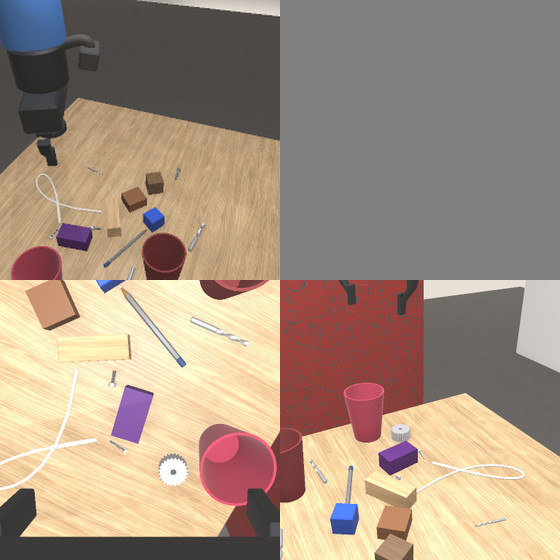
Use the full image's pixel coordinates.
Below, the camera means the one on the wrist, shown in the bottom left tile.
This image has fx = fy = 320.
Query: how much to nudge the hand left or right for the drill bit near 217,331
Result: From here, 7.7 centimetres to the right.
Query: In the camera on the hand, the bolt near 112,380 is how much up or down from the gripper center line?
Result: Just 3.3 centimetres up.
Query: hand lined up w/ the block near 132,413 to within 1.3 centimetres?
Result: no
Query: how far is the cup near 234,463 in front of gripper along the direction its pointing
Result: 27.4 centimetres ahead.
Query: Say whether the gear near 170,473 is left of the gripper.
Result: no
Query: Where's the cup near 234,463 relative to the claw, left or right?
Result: Looks like right.
